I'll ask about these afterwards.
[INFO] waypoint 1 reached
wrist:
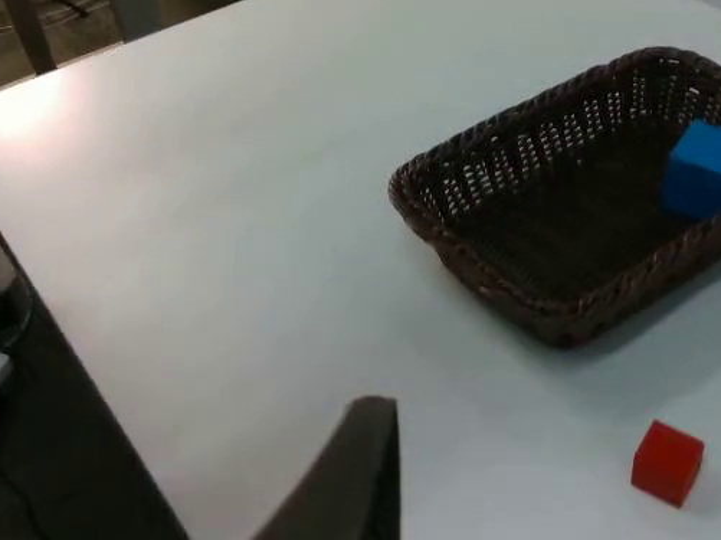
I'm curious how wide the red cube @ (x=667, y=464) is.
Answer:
1.3 inches.
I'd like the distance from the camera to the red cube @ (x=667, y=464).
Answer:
18.2 inches.
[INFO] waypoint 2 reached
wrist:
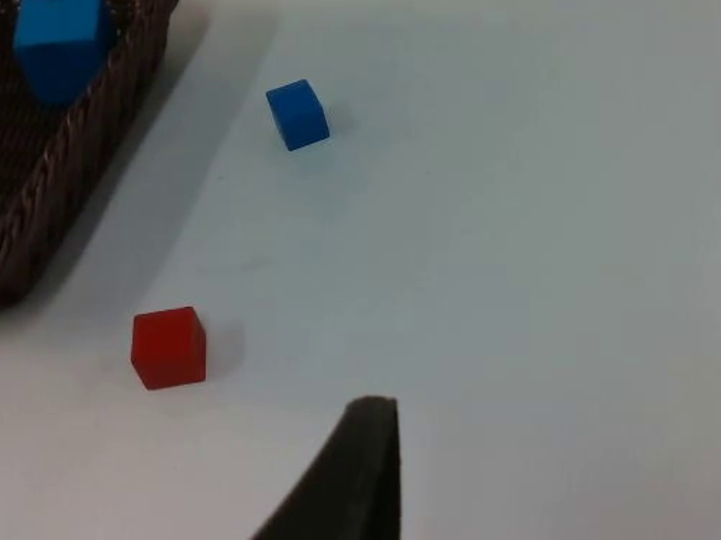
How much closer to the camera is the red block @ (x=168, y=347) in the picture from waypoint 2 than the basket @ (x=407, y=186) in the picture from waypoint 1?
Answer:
7.2 inches.
